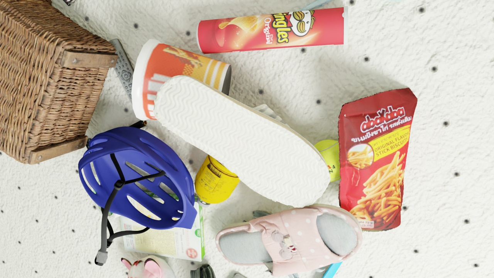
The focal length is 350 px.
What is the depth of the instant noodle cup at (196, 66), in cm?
54.3
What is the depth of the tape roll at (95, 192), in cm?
68.5
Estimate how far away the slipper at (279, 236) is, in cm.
57.3
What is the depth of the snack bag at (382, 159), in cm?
52.2
